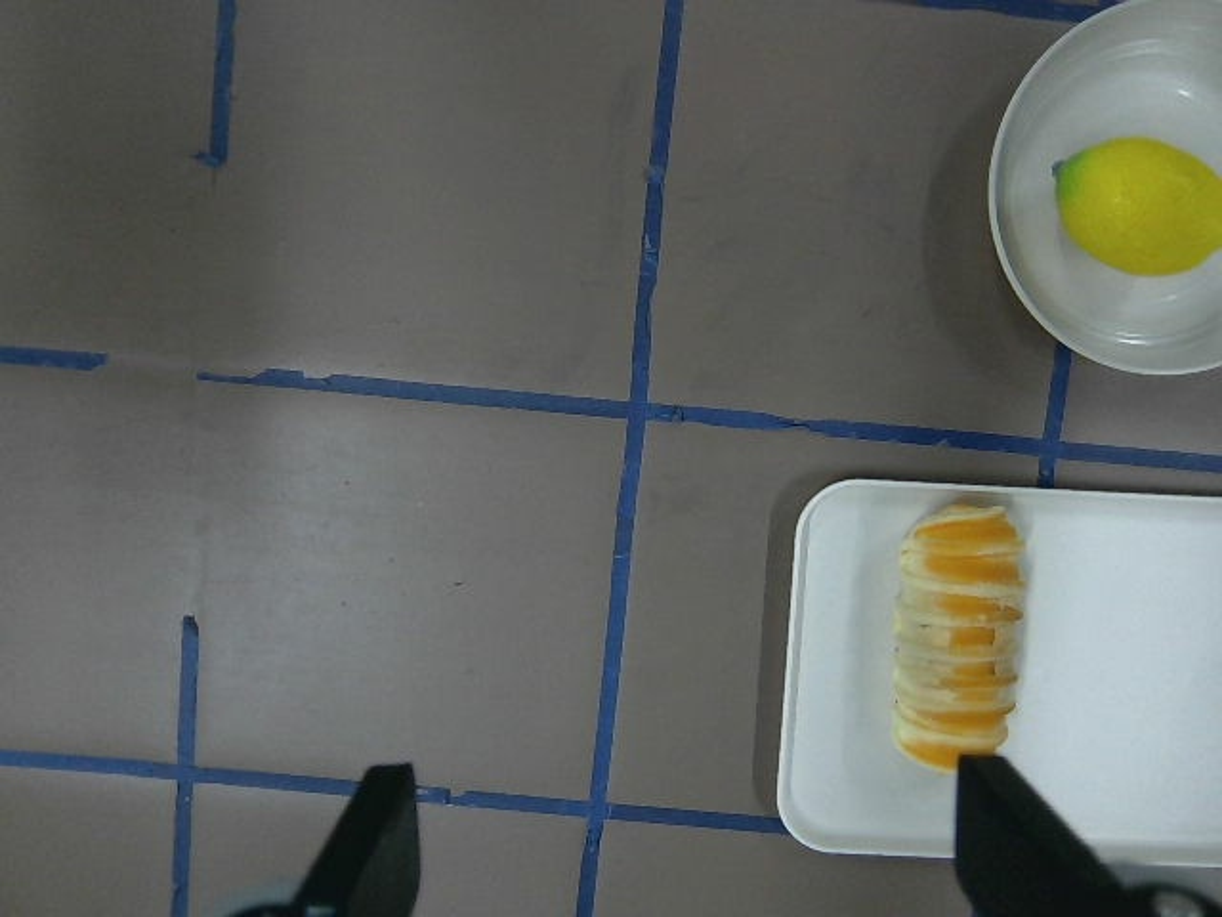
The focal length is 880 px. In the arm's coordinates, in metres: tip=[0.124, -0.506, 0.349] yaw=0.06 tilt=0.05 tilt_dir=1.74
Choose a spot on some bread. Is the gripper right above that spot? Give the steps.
Bread: at (957, 635)
Spot straight below the gripper: (642, 534)
Offset right in the picture ≈ 0.167 m
Offset up in the picture ≈ -0.052 m
Picture right, in the arm's axes = (cos(yaw), sin(yaw)) = (cos(0.06), sin(0.06)) = (0.998, 0.060)
Picture up, in the arm's axes = (-sin(yaw), cos(yaw)) = (-0.060, 0.998)
Move = offset right · picture right + offset up · picture up = 0.167 · (0.998, 0.060) + (-0.052) · (-0.060, 0.998) = (0.170, -0.042) m
Goal = tip + move = (0.124, -0.506) + (0.170, -0.042) = (0.294, -0.548) m
Distance to move = √(0.170² + (-0.042)²) = 0.175 m
Lined up (within 0.02 m)? 0.175 ≥ 0.02, so no
